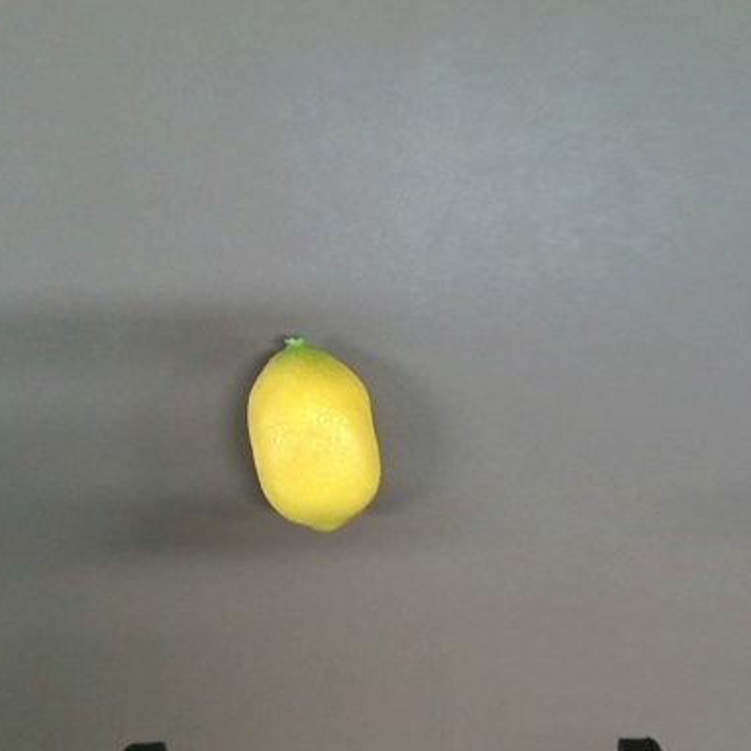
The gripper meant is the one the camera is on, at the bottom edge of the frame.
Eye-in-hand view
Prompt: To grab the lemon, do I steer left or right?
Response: left

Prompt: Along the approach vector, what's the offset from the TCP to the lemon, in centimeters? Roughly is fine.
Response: 17

